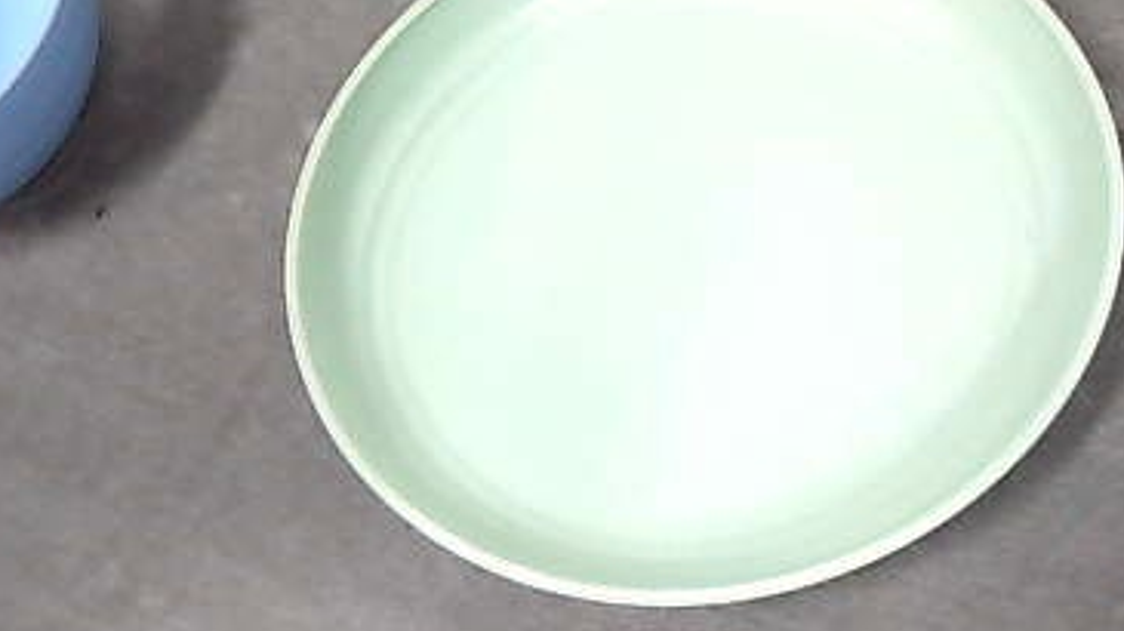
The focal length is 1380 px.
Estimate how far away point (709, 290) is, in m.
0.349
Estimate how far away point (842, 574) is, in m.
0.319
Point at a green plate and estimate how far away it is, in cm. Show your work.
Pixel: (709, 220)
Edges: (287, 243), (1119, 243)
Span in pixels = 1119 - 287 = 832 px
True span ≈ 19.9 cm
Distance from the camera = focal length × true span / span in pixels = 1380 × 19.9 / 832 = 33.0 cm
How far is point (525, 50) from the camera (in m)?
0.385
